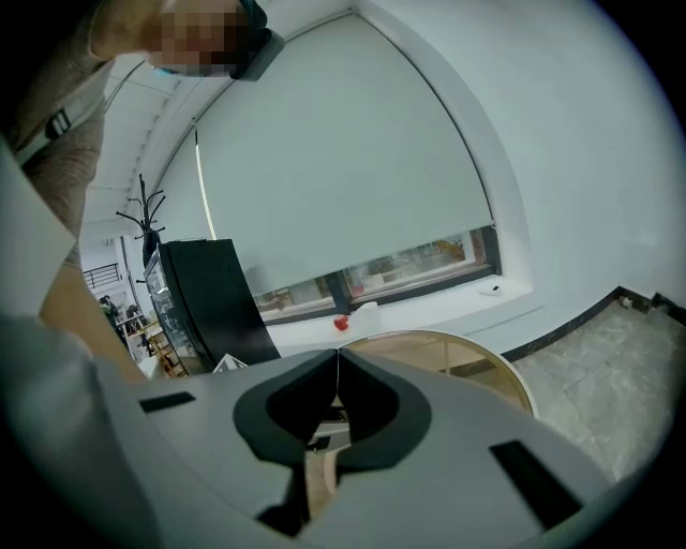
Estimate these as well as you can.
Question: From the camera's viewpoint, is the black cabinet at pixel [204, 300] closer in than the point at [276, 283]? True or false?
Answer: True.

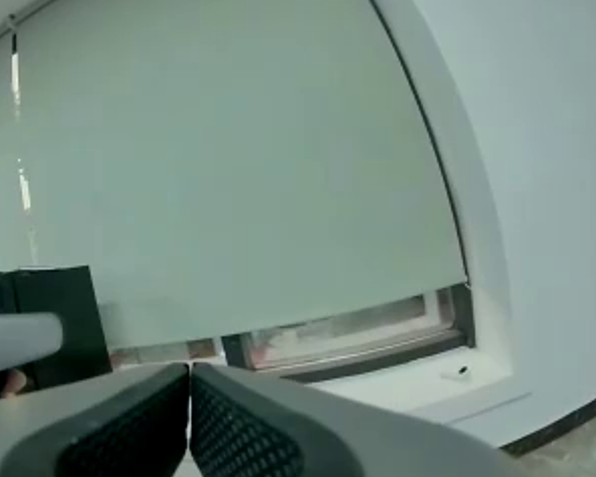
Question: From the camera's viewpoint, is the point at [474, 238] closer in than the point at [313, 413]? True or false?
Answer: False.

